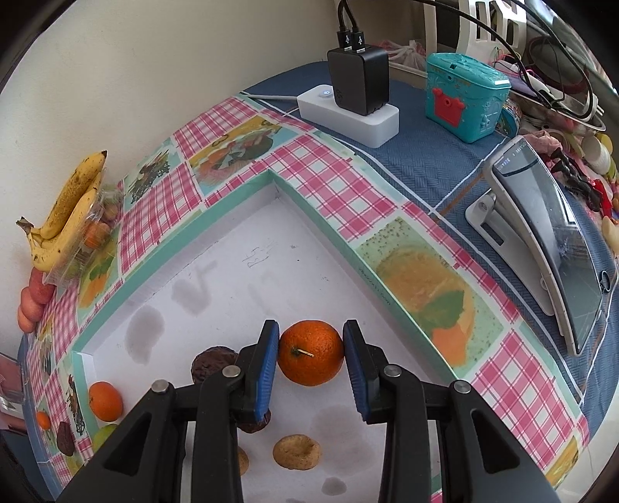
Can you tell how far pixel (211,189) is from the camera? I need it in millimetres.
207 millimetres.
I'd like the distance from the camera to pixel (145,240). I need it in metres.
0.205 metres.
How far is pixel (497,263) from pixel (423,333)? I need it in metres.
0.095 metres or so.
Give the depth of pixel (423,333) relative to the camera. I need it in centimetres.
Looks like 10.1 centimetres.
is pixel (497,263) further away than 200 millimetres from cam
no
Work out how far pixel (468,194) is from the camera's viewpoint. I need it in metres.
Somewhere near 0.159 metres.
